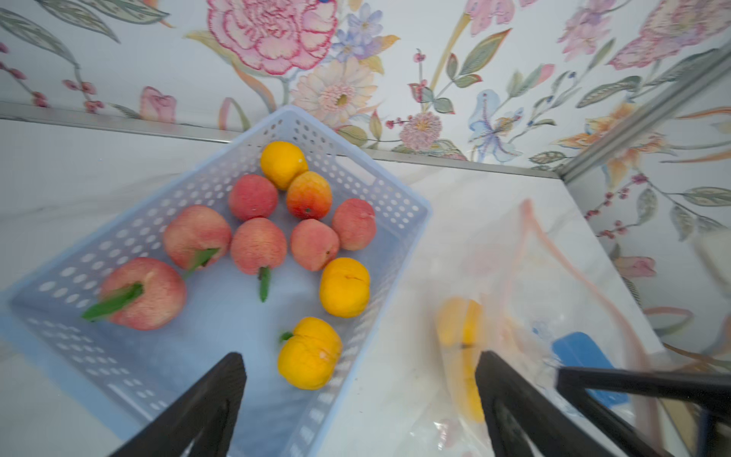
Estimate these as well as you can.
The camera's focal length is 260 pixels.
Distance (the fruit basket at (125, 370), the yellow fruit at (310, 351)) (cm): 16.6
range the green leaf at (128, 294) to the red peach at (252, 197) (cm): 14.3
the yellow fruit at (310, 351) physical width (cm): 5.3
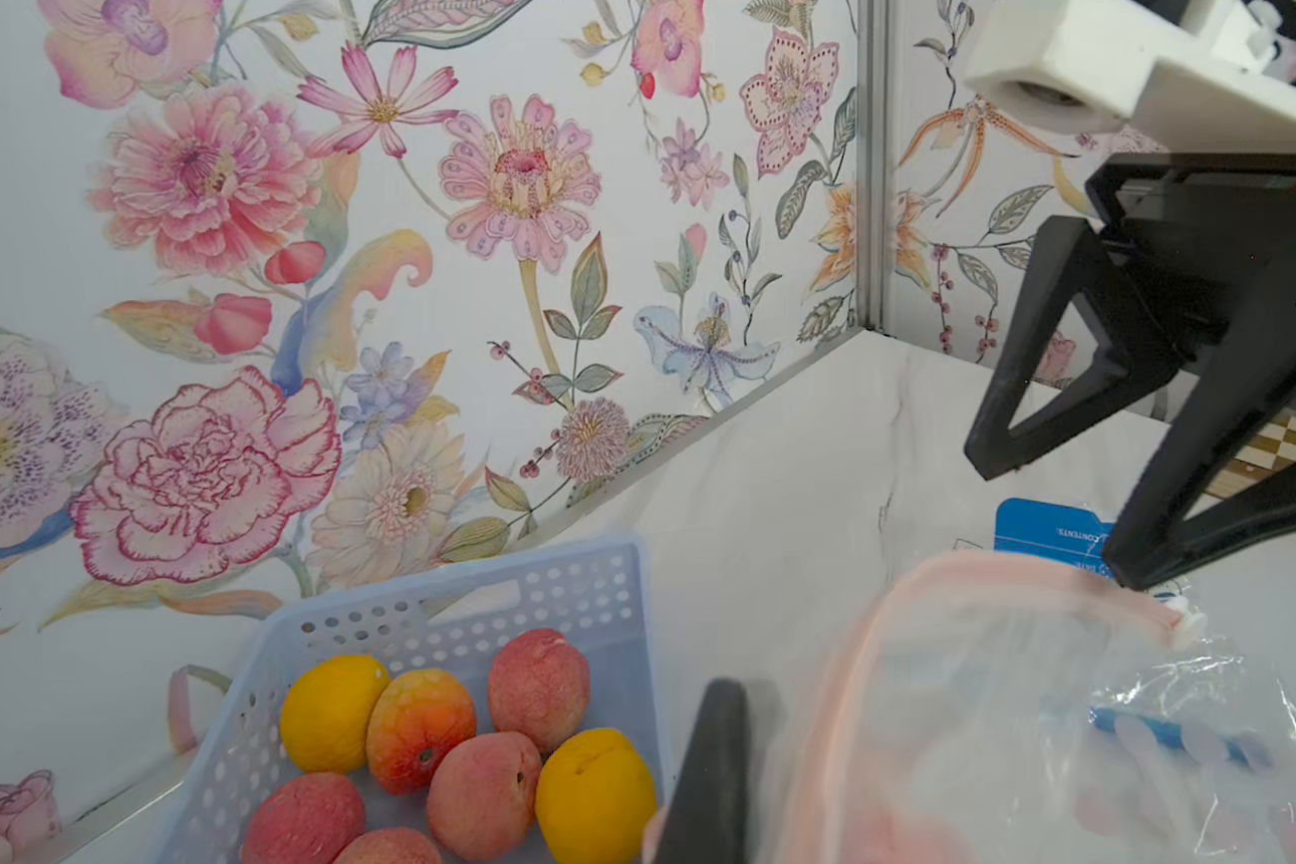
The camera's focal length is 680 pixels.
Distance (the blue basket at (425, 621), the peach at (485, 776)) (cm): 13.2
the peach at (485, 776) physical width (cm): 5.6
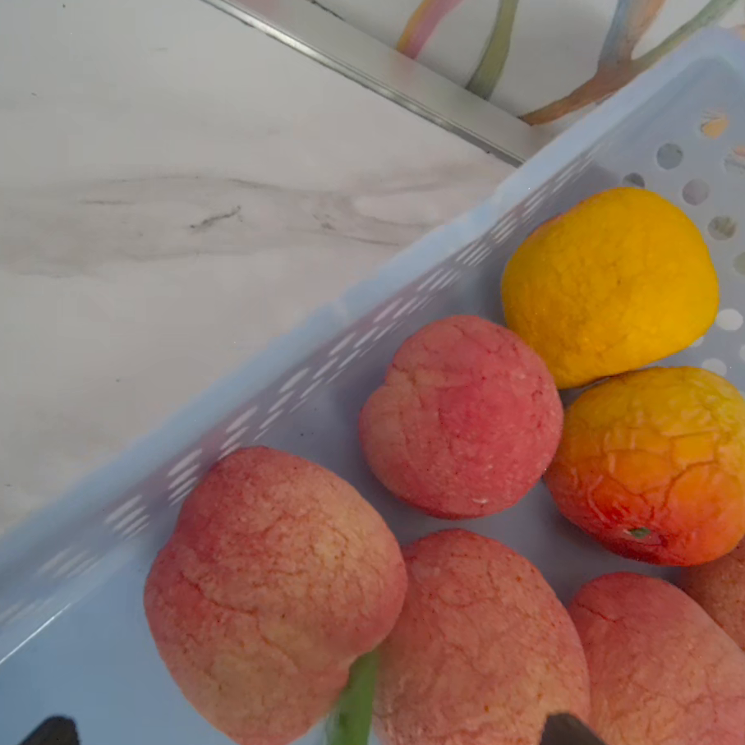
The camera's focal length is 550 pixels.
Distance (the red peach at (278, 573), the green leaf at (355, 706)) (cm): 3.8
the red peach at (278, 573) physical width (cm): 5.0
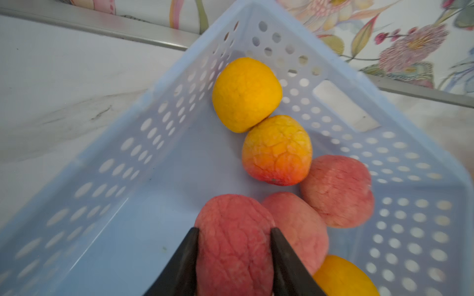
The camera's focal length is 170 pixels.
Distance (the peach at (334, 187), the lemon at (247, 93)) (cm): 10.7
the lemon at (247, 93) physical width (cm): 5.7
